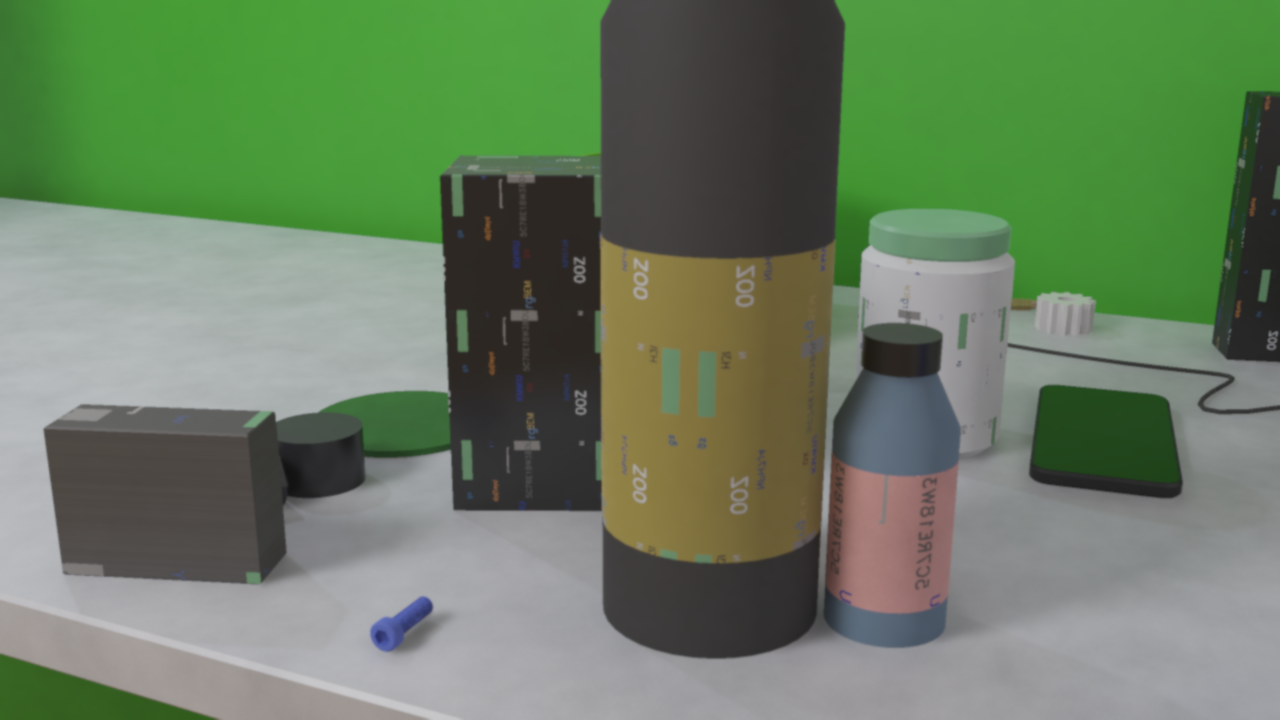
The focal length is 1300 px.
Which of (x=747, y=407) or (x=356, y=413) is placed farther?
(x=356, y=413)

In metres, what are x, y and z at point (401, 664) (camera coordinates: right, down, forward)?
(-0.090, 0.114, 0.490)

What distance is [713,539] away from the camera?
1.575 ft

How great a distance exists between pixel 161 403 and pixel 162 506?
0.827 ft

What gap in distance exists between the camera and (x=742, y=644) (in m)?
0.494

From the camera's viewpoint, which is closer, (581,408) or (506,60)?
(581,408)

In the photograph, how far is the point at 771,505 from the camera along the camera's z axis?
1.579ft

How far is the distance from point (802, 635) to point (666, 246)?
16.8 cm

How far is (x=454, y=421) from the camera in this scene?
614 mm

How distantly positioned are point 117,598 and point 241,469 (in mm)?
75

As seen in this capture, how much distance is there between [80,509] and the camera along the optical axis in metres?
0.549

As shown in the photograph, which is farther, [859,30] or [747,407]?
[859,30]

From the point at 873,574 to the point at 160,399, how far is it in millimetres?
480

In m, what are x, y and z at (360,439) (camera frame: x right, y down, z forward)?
(-0.140, 0.040, 0.654)

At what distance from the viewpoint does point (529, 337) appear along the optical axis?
0.602m

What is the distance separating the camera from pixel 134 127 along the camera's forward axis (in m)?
1.388

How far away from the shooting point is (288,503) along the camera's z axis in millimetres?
635
